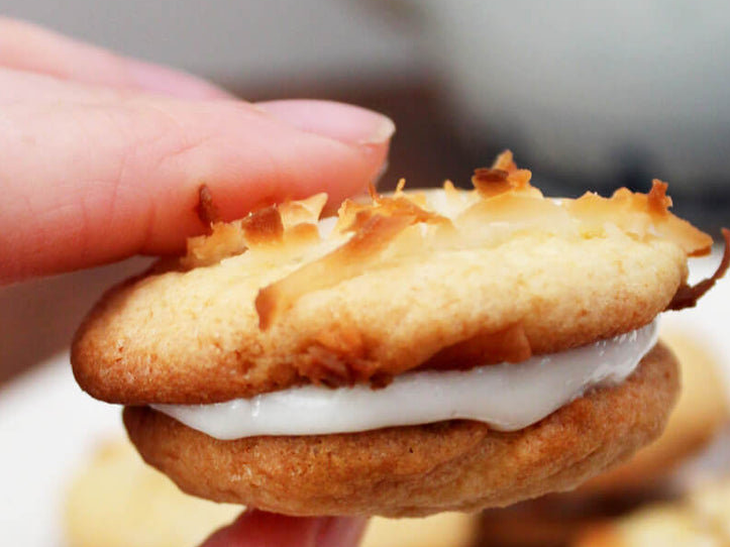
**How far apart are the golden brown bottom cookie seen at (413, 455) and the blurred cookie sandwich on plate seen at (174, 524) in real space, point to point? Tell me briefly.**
approx 12.3 centimetres

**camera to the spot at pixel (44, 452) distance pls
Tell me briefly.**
Somewhere near 32.6 centimetres.

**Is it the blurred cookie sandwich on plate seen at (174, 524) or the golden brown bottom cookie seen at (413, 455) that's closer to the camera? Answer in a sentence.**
That would be the golden brown bottom cookie.

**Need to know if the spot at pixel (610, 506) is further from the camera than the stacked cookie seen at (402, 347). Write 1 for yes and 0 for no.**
1

